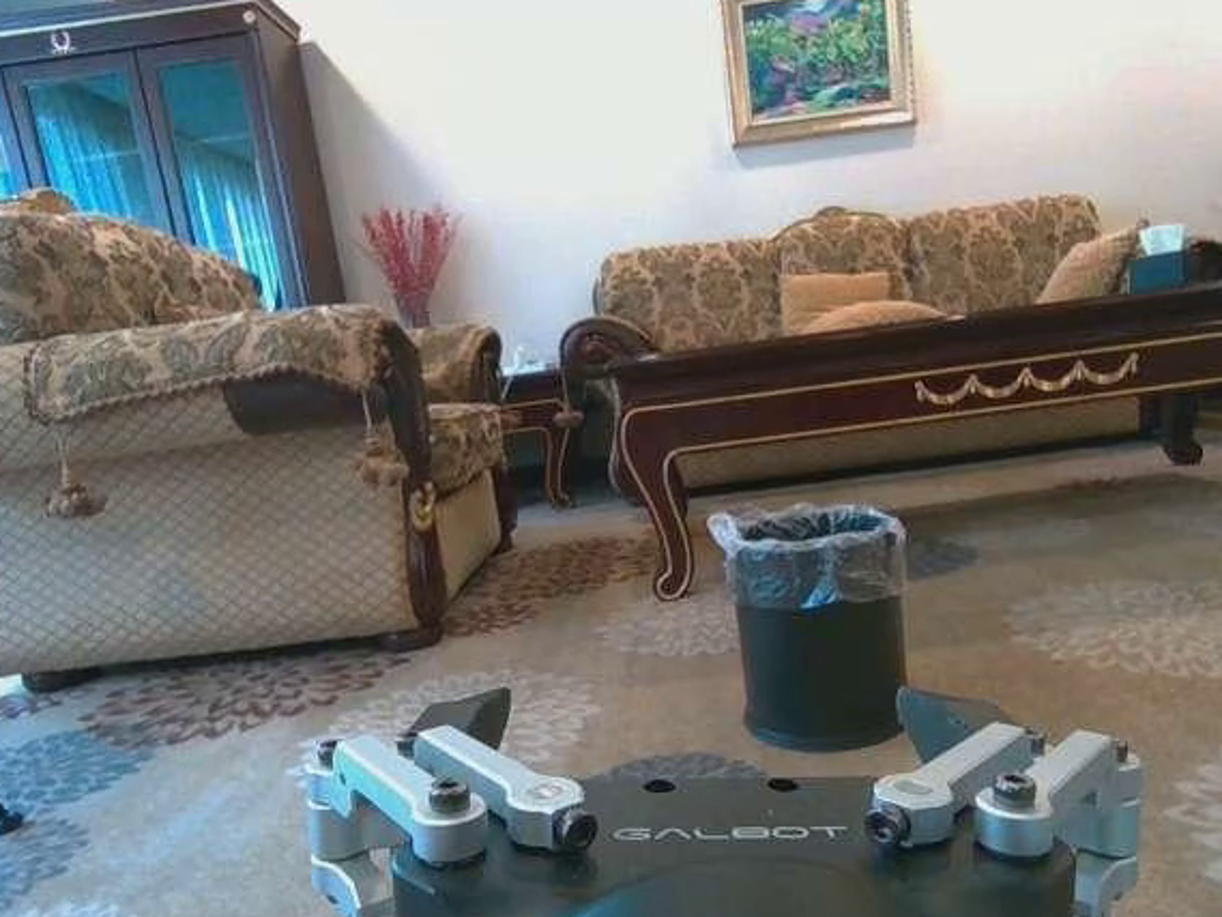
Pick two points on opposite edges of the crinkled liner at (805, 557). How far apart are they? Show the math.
True size ≈ 22.2 cm
Opposite edges: (726, 557), (905, 557)
Size in pixels = 905 − 726 = 179 px
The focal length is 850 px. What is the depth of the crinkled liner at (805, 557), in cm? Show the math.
Depth = focal length × true size ÷ size in pixels = 850 × 22.2 ÷ 179 = 105.4 cm
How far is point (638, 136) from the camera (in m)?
3.655
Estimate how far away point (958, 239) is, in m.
3.417
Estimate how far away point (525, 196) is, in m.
3.698
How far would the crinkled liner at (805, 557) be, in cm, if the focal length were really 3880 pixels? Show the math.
Depth = focal length × true size ÷ size in pixels = 3880 × 22.2 ÷ 179 = 481.2 cm
